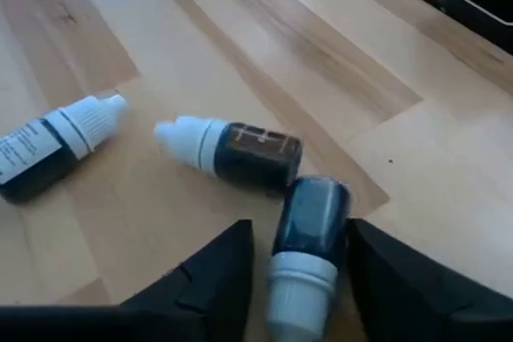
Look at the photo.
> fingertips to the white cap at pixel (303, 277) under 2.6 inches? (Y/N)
Y.
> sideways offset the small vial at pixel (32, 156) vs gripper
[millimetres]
Left: 75 millimetres.
